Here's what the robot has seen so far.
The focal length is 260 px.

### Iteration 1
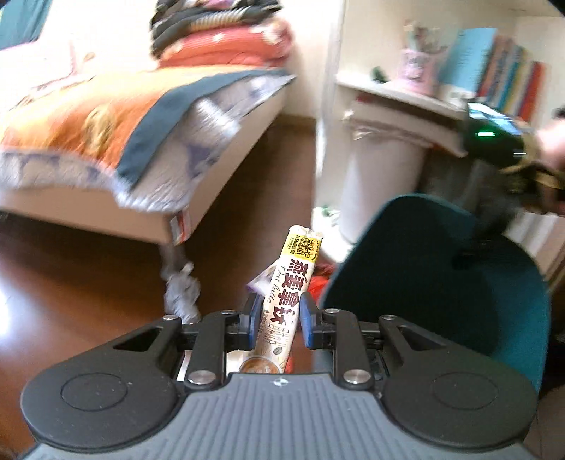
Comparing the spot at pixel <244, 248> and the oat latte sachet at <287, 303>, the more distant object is the spot at pixel <244, 248>.
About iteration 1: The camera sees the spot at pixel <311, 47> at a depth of 49.1 inches.

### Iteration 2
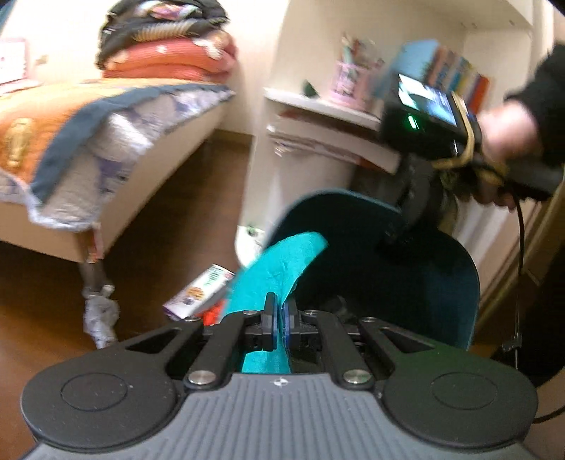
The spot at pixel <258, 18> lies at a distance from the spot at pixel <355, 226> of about 59.3 inches.
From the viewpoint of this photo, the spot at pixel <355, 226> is 12.2 inches away.

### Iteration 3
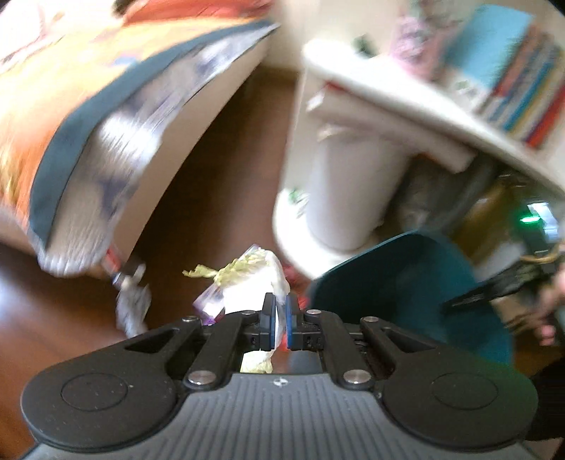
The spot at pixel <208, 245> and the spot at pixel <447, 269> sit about 19.6 inches from each other.
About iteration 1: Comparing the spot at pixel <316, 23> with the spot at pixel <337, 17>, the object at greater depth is the spot at pixel <316, 23>.
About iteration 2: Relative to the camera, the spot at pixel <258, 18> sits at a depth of 44.3 inches.
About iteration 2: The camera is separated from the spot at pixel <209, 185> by 40.2 inches.
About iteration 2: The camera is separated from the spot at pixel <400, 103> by 5.6 inches.
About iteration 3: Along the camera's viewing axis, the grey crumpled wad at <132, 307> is 17.4 inches out.
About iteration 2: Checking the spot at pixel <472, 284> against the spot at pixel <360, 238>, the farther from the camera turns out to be the spot at pixel <360, 238>.
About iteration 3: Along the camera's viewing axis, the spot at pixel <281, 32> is 43.8 inches out.
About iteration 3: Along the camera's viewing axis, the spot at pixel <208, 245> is 23.6 inches out.
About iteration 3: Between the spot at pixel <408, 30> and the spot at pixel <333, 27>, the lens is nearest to the spot at pixel <408, 30>.
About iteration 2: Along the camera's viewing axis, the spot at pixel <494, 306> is 21.7 inches out.
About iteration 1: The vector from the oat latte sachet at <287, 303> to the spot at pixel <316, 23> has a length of 63.9 inches.
